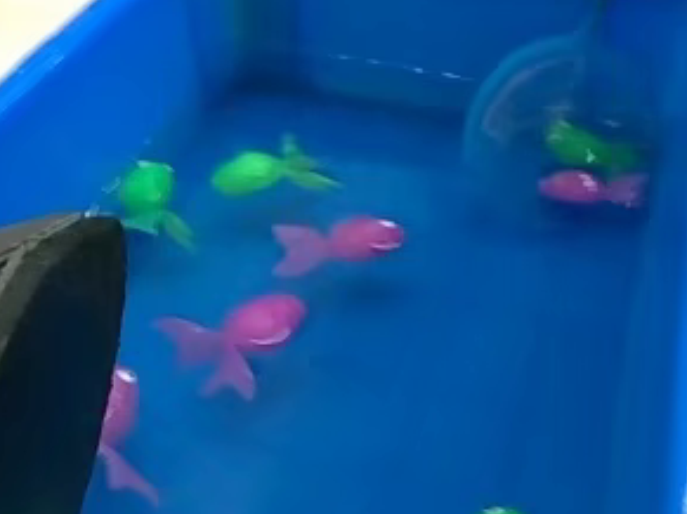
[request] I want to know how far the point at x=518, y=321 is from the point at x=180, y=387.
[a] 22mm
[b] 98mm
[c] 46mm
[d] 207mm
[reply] b
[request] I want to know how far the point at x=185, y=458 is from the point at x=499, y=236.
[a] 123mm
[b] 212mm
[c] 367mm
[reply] a
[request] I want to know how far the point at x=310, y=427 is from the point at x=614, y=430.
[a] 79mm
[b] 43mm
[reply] a
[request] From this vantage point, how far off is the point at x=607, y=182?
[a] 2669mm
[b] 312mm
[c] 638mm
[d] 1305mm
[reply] b
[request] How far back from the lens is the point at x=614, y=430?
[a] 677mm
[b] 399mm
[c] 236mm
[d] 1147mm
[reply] c
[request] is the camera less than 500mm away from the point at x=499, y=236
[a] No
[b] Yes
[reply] b
